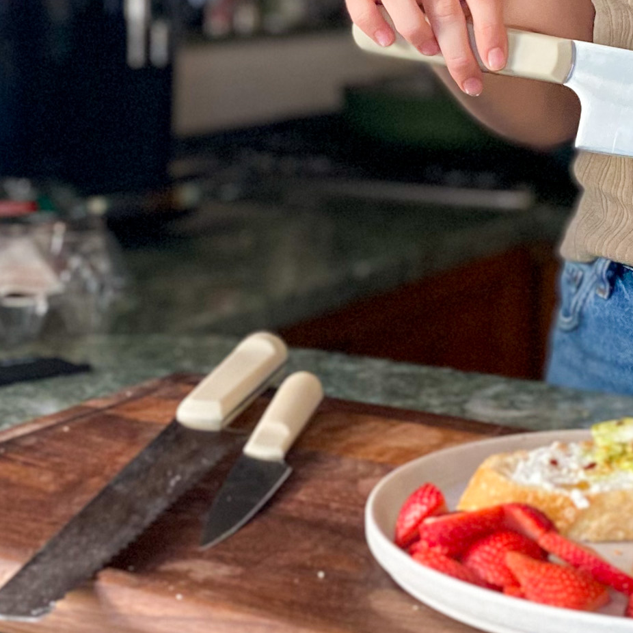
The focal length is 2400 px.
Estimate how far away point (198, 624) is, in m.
1.043
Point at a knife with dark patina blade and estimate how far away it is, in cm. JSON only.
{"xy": [264, 459], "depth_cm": 119.9}
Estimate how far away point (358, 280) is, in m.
2.077
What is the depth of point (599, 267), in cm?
143.7
